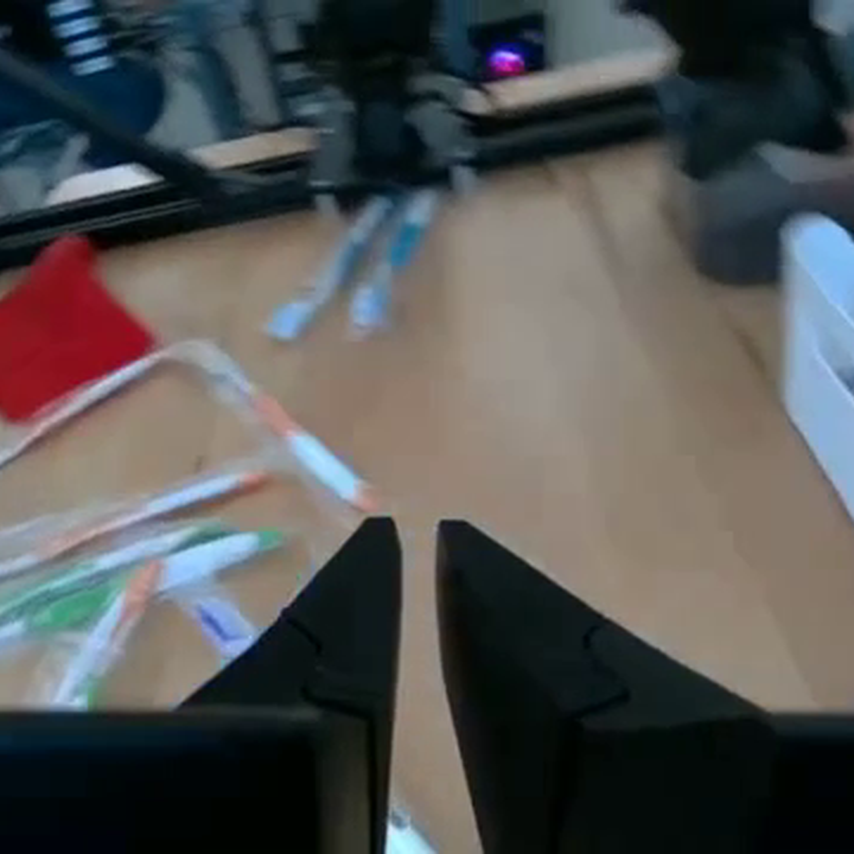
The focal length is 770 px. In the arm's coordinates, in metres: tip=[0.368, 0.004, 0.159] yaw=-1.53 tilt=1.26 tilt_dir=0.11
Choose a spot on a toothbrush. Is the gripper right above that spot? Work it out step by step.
Toothbrush: pixel (345, 485)
Spot straight below the gripper: below the picture
Offset right in the picture ~ -0.050 m
Offset up in the picture ~ 0.193 m
Picture right, in the arm's axes = (cos(yaw), sin(yaw)) = (cos(-1.53), sin(-1.53)) = (0.041, -0.999)
Picture up, in the arm's axes = (-sin(yaw), cos(yaw)) = (0.999, 0.041)
Move = offset right * picture right + offset up * picture up = -0.050 * (0.041, -0.999) + 0.193 * (0.999, 0.041) = (0.191, 0.058) m
Goal = tip + move = (0.368, 0.004) + (0.191, 0.058) = (0.559, 0.062) m
Length of the move = sqrt(0.191**2 + 0.058**2) = 0.200 m
Lined up (within 0.02 m)? 0.200 >= 0.02, so no
